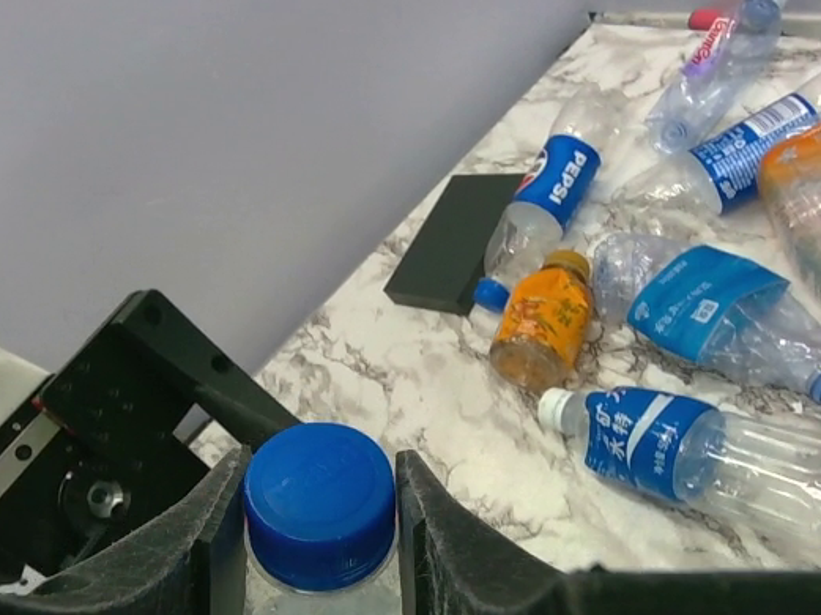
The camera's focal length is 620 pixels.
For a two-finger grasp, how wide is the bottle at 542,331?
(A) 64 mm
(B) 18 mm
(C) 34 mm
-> A
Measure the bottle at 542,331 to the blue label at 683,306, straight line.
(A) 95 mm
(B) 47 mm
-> A
